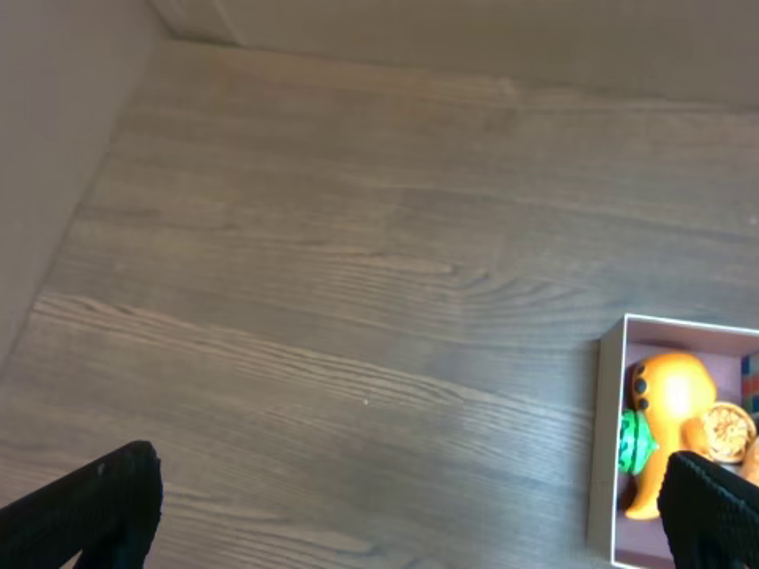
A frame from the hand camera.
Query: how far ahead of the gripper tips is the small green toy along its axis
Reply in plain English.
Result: It's 0.248 meters.
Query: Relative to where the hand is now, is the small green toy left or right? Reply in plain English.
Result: That's right.
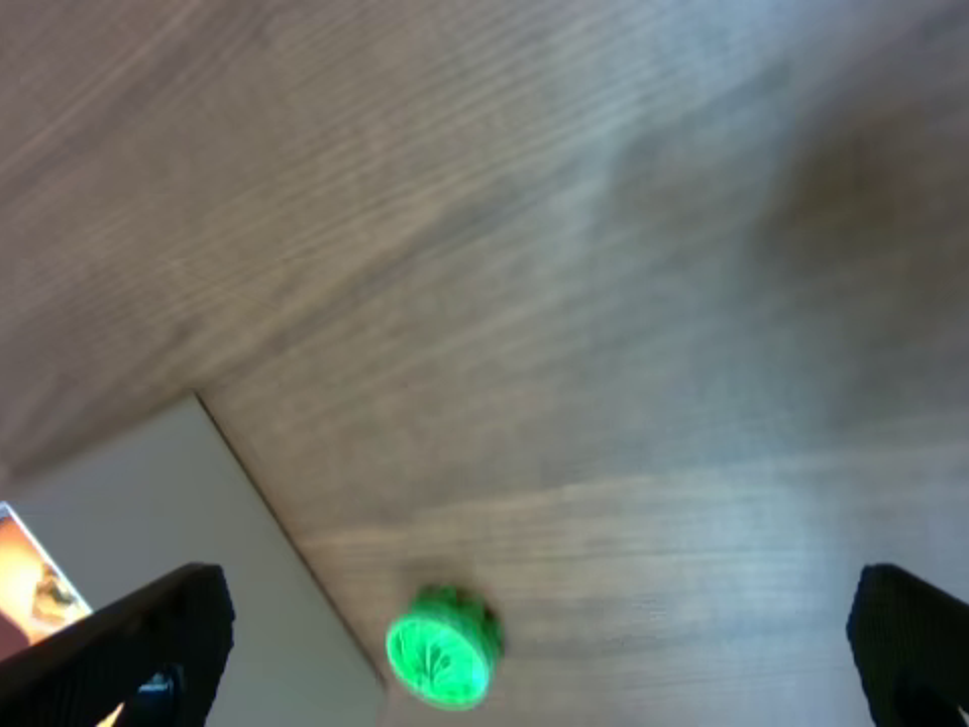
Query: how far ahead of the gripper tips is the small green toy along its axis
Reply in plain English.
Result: It's 0.143 meters.
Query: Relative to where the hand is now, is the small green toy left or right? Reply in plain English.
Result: That's left.
